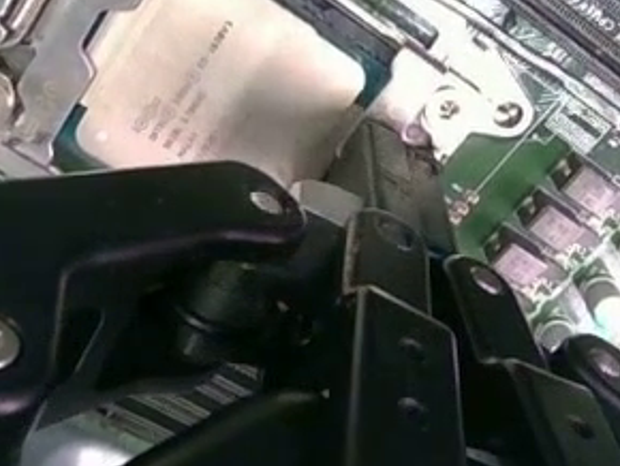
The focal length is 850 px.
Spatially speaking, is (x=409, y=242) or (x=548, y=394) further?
(x=409, y=242)

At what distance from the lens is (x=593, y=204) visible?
0.17m

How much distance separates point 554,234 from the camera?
0.17 meters

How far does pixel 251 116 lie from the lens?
0.506 feet

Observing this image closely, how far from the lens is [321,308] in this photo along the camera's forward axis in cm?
10.6

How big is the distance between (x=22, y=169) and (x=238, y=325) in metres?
0.08

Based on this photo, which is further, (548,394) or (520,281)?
(520,281)

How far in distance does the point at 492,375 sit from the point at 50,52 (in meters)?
0.10

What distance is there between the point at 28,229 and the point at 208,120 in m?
0.07

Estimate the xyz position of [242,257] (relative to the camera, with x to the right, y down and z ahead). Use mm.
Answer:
(-8, 3, 105)

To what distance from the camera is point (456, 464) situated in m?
0.08

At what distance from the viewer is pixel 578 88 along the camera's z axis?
6.35 inches

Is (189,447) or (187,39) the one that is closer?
(189,447)

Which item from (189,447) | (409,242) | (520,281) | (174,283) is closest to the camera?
(189,447)

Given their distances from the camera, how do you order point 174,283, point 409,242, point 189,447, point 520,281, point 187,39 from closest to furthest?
point 189,447 < point 174,283 < point 409,242 < point 187,39 < point 520,281

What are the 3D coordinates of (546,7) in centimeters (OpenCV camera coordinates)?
(4.3, -4.1, 15.2)

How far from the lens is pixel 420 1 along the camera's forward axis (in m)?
0.15

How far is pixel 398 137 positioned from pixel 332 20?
2.5cm

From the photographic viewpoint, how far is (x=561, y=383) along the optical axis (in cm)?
9.9

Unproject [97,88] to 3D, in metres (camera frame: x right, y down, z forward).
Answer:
(-0.038, -0.026, 0.152)

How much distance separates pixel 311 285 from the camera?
0.11 m
